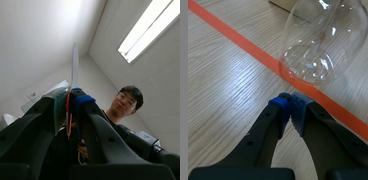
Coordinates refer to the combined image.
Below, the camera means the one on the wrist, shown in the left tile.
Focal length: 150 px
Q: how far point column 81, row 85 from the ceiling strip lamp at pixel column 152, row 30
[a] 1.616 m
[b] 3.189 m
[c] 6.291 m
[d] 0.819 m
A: a
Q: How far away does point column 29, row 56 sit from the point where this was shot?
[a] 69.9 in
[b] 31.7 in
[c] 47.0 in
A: a
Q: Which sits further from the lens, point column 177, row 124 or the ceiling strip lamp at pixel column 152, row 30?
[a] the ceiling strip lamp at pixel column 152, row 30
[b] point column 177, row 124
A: b
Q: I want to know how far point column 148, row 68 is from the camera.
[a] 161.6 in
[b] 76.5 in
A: b
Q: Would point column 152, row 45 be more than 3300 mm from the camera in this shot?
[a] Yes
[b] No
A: b
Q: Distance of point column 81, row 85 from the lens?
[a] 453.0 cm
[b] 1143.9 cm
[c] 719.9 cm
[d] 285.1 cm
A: d
